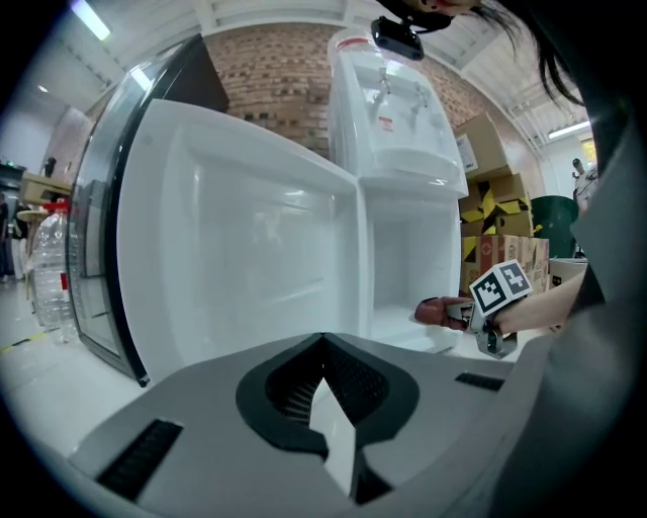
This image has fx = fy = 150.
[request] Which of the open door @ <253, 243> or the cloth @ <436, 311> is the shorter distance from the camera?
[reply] The open door
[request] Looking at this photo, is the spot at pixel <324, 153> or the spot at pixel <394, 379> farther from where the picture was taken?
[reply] The spot at pixel <324, 153>
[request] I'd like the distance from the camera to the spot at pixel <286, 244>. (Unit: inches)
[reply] 7 in
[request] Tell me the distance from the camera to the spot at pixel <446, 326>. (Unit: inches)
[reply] 12 in
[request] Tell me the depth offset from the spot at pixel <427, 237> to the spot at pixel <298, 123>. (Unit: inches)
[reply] 8 in
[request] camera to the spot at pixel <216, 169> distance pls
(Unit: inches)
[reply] 5 in
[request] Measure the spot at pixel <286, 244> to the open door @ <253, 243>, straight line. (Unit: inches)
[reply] 2 in
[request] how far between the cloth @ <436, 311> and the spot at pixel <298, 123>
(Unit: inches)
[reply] 37 in
